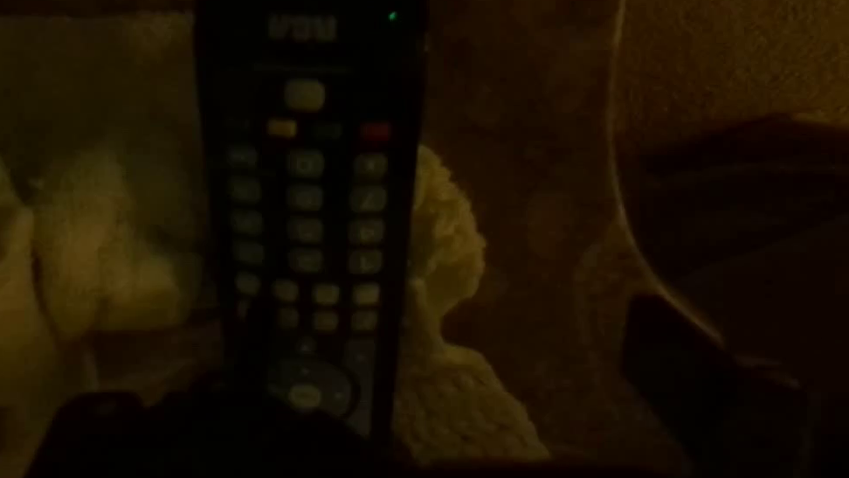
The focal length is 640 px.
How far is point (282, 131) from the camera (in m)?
0.136
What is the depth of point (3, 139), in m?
0.163
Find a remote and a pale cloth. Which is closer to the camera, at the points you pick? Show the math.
Remote: pixel (307, 214), depth ≈ 14.6 cm
Pale cloth: pixel (472, 389), depth ≈ 20.5 cm
Comparison: 14.6 < 20.5
Closer to the camera: remote
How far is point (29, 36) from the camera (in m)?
0.170
